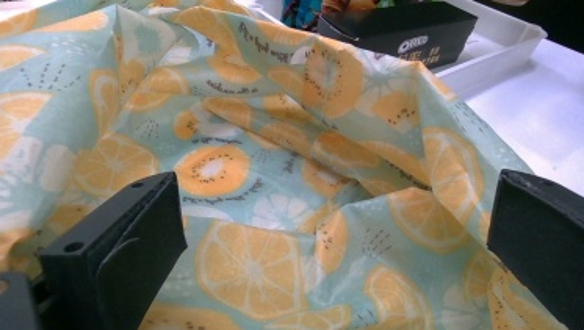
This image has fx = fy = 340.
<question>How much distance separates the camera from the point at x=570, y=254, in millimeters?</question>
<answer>69 millimeters</answer>
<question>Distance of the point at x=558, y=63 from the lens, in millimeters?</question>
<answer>433 millimeters</answer>
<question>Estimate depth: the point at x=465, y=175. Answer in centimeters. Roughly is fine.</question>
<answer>12 centimeters</answer>
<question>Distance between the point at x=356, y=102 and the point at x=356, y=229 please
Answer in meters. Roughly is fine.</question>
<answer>0.07 meters</answer>
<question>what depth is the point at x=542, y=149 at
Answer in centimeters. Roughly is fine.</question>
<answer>29 centimeters</answer>
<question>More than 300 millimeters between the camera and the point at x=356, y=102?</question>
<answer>nope</answer>
